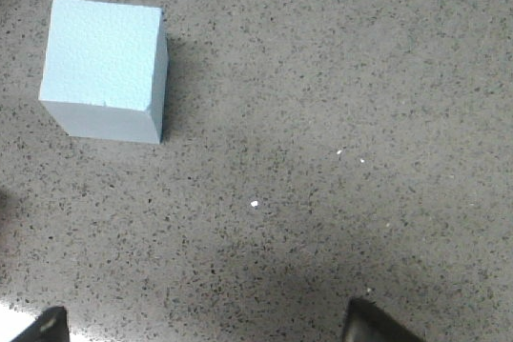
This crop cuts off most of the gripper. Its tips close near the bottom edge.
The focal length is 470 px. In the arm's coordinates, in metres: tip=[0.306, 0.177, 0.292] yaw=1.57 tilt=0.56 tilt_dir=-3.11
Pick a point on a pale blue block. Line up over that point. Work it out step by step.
Pale blue block: pixel (104, 82)
Going straight down, the gripper lands at: (223, 319)
Error right in the picture ≈ -0.058 m
Error up in the picture ≈ 0.125 m
Picture right, in the arm's axes = (cos(yaw), sin(yaw)) = (cos(1.57), sin(1.57)) = (0.001, 1.000)
Picture up, in the arm's axes = (-sin(yaw), cos(yaw)) = (-1.000, 0.001)
Move = error right · picture right + error up · picture up = -0.058 · (0.001, 1.000) + 0.125 · (-1.000, 0.001) = (-0.125, -0.058) m
Goal = tip + move = (0.306, 0.177) + (-0.125, -0.058) = (0.181, 0.119) m
Length of the move = √((-0.125)² + (-0.058)²) = 0.138 m
Already lined up (within 0.02 m)? 0.138 ≥ 0.02, so no
